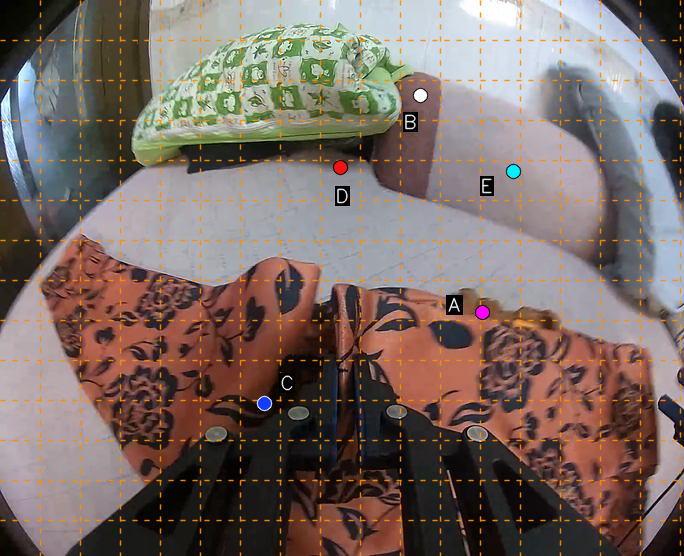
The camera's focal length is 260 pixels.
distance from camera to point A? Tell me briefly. The depth of point A is 206 millimeters.
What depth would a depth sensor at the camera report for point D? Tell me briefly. The estimated depth of point D from the camera is 415 millimeters.
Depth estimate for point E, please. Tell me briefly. Point E is at a depth of 339 millimeters.
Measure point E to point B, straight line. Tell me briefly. Taking depth into account, point E and point B are 208 millimeters apart.
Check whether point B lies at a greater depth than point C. yes
